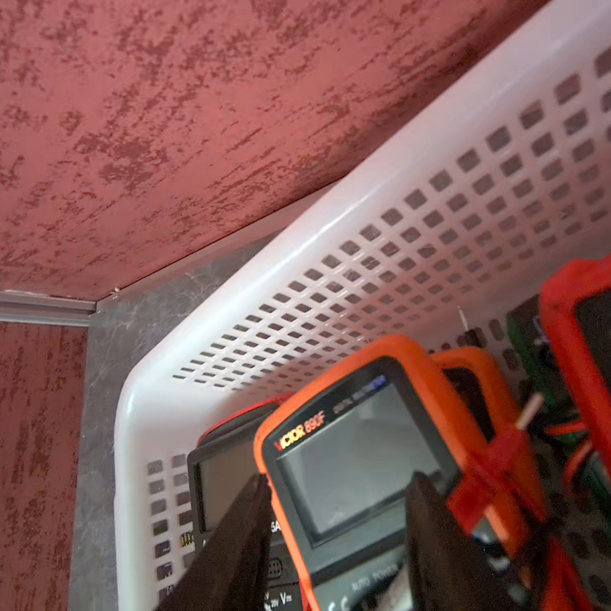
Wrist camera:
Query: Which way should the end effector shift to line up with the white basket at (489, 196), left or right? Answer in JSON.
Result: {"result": "right"}
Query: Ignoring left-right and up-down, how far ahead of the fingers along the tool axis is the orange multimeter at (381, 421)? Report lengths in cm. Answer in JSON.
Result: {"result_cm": 2.7}
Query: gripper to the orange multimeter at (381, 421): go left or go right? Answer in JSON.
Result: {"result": "right"}
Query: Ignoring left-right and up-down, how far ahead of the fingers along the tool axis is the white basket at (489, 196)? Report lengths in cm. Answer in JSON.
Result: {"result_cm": 6.9}
